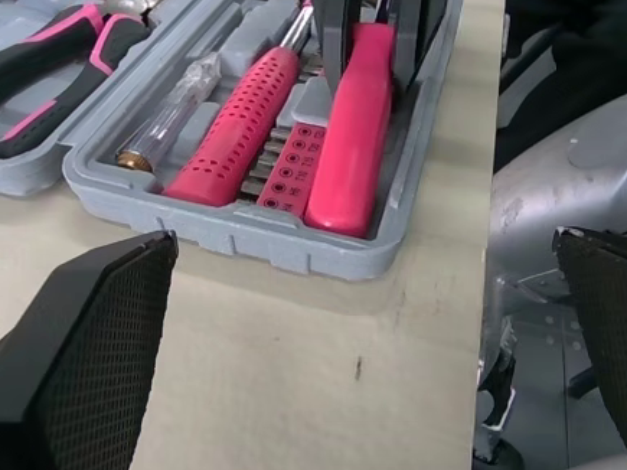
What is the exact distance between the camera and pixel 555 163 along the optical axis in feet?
1.271

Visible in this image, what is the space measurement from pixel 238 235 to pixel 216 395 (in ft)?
0.161

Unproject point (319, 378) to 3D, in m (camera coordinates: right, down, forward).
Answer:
(0.001, 0.041, 0.164)

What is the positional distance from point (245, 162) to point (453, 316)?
0.300 ft

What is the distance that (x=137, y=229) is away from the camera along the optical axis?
0.639 ft

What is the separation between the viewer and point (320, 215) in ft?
0.590

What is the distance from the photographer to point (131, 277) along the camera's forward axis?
0.082m

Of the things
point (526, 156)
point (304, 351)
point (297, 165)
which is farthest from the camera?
point (526, 156)

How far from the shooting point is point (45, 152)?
20.1 cm

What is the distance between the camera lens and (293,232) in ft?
0.571

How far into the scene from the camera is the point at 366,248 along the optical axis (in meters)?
0.171

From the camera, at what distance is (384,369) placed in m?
0.166

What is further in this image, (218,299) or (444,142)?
(444,142)

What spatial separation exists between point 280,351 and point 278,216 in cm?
4.1

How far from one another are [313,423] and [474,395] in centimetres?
4.7

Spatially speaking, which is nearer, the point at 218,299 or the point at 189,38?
the point at 218,299

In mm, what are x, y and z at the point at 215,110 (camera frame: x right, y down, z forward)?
(-40, -51, 229)

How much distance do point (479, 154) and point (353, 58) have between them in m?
0.063

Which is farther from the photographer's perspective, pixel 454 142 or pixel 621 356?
pixel 454 142

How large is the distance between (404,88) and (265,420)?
12.5 cm

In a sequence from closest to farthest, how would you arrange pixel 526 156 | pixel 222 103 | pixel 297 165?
pixel 297 165 → pixel 222 103 → pixel 526 156

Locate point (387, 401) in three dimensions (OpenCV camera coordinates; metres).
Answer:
(0.020, 0.046, 0.160)

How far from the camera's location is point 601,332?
8.7cm
